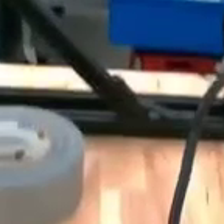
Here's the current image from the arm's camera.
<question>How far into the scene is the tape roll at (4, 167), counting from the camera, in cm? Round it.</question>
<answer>39 cm or so.</answer>
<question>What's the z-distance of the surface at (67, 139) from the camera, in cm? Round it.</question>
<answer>The surface at (67, 139) sits about 44 cm away.</answer>
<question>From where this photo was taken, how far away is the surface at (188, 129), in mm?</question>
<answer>The depth is 538 mm.</answer>
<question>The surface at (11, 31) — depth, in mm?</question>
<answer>Around 2524 mm.</answer>
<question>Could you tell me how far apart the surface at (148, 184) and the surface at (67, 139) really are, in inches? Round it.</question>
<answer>About 4 in apart.</answer>
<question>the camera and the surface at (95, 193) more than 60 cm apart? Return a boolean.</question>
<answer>False</answer>
